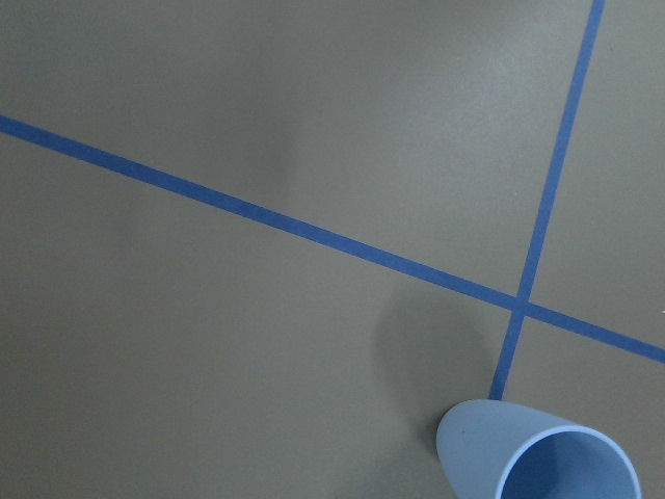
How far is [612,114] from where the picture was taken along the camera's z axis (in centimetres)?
36.2

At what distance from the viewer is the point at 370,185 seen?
327mm

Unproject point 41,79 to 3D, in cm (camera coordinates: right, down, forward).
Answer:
(-17.9, -10.6, 29.5)

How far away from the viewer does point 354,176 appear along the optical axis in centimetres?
32.6

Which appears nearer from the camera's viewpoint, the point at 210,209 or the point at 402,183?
the point at 210,209

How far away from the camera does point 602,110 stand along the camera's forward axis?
1.185ft

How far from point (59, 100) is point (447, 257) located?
268 mm

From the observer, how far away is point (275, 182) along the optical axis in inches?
12.47

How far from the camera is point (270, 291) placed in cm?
31.3

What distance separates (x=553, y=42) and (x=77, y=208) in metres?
0.35

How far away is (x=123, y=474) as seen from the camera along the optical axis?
0.958 feet

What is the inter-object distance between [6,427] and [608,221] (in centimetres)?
42.2

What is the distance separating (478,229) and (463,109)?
0.09 metres

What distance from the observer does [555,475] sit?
0.29 meters

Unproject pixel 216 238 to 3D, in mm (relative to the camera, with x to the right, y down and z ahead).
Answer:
(-74, -9, 308)

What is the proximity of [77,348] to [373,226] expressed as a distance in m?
0.20

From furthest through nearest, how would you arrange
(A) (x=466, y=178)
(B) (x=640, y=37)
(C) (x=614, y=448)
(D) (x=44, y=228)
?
(B) (x=640, y=37), (A) (x=466, y=178), (D) (x=44, y=228), (C) (x=614, y=448)

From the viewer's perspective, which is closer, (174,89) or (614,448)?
(614,448)

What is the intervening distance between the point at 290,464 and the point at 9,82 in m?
0.29

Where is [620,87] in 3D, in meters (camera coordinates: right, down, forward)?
(0.218, -0.125, 0.365)

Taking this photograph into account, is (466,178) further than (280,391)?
Yes

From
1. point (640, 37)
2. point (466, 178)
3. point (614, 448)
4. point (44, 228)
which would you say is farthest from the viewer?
point (640, 37)

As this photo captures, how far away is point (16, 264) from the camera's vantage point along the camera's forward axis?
0.944ft
